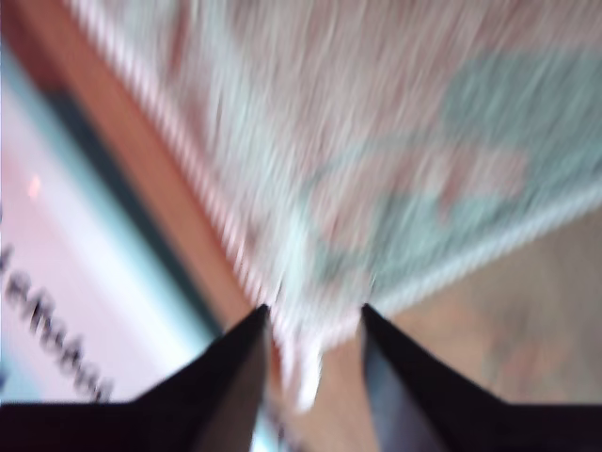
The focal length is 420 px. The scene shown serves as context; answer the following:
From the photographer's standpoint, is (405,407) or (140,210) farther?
(140,210)

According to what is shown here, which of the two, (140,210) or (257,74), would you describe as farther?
(140,210)

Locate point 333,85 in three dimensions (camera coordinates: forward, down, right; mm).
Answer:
(191, -64, 12)

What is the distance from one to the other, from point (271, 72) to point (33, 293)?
0.672 ft

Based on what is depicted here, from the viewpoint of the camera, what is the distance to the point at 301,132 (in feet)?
0.662

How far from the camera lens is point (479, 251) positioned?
0.708ft

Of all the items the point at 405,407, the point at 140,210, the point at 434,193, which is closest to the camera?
the point at 405,407

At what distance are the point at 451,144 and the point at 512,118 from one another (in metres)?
0.026

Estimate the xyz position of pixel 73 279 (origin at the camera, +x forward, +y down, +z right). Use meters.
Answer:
(0.257, 0.031, -0.140)

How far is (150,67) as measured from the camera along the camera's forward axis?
0.211m

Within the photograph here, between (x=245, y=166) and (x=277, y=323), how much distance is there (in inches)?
3.74

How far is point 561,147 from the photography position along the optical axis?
0.192 meters

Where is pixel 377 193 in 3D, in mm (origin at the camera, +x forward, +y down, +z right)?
(208, -17, 34)

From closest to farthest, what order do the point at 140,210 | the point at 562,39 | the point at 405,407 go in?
the point at 405,407, the point at 562,39, the point at 140,210

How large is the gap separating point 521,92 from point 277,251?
136 millimetres

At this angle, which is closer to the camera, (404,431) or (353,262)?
(404,431)

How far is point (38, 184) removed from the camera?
0.243 m

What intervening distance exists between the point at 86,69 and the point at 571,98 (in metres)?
0.229

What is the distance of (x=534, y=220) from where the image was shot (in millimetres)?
207

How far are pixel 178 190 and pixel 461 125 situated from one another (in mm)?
148

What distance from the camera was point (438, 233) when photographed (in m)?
0.216

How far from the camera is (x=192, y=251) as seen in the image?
0.800 feet

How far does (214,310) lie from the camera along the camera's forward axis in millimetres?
254
